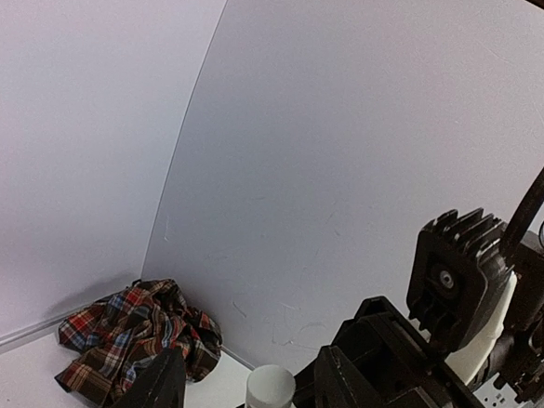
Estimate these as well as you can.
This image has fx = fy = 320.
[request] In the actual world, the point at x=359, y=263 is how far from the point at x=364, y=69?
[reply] About 36.5 centimetres
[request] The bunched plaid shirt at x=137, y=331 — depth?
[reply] About 53.3 centimetres
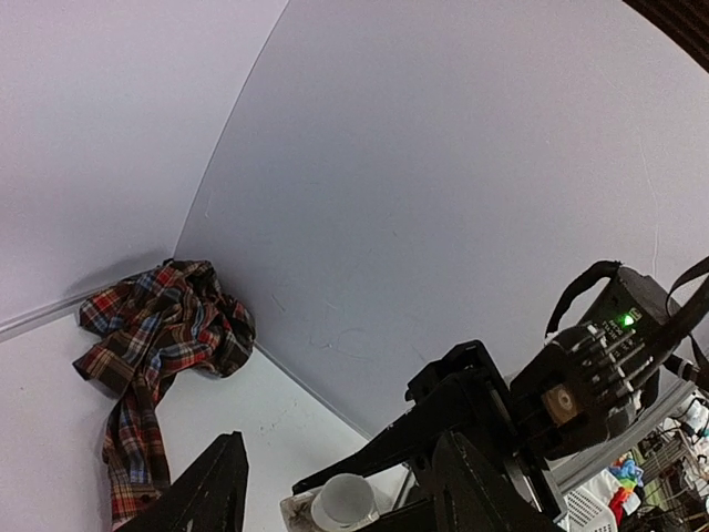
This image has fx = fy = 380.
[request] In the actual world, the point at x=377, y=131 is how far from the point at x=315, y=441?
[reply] About 58.6 centimetres
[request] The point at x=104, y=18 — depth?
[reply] About 36.5 centimetres
